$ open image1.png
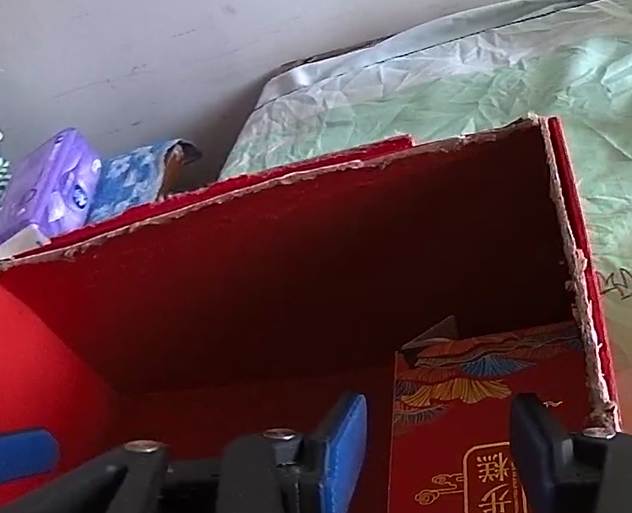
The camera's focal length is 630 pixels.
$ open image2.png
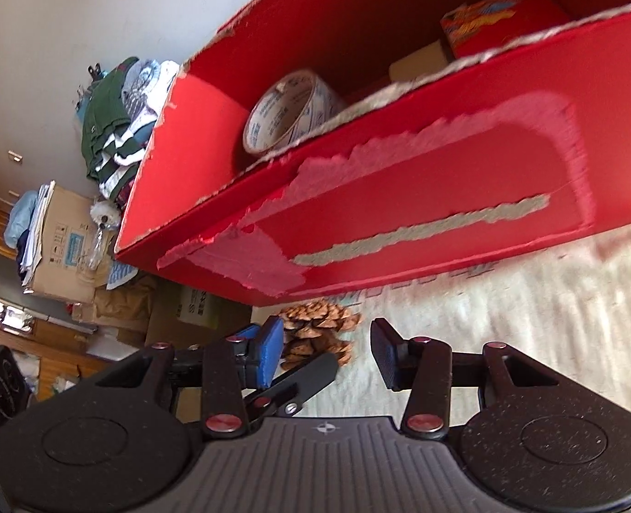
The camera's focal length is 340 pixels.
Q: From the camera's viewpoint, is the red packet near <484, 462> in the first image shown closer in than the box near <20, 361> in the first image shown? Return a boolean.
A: true
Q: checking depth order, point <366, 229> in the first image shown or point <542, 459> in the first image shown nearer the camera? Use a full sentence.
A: Of point <366, 229> in the first image shown and point <542, 459> in the first image shown, nearest the camera position is point <542, 459> in the first image shown.
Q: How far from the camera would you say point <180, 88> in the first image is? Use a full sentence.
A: Point <180, 88> in the first image is at a depth of 702 millimetres.
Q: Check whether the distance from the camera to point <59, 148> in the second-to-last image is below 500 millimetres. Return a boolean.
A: false
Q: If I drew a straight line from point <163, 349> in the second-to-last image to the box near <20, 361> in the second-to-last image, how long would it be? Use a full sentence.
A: Measured in 3D, the distance from point <163, 349> in the second-to-last image to the box near <20, 361> in the second-to-last image is 84 millimetres.
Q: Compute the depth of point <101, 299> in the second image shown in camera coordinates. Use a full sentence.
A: Point <101, 299> in the second image shown has a depth from the camera of 982 millimetres.
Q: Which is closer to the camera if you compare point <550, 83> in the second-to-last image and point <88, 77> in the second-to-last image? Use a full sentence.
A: Of point <550, 83> in the second-to-last image and point <88, 77> in the second-to-last image, the lower depth value goes to point <550, 83> in the second-to-last image.
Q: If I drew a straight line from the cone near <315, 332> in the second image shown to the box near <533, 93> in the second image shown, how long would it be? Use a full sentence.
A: From the cone near <315, 332> in the second image shown to the box near <533, 93> in the second image shown it is 149 millimetres.
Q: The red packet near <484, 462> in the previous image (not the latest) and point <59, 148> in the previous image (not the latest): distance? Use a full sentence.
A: The straight-line distance between the red packet near <484, 462> in the previous image (not the latest) and point <59, 148> in the previous image (not the latest) is 546 millimetres.
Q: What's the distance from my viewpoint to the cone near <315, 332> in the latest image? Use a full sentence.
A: Looking through the camera, the cone near <315, 332> in the latest image is about 178 millimetres away.
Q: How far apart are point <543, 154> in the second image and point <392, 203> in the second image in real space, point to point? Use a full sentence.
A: The direct distance between point <543, 154> in the second image and point <392, 203> in the second image works out to 55 millimetres.
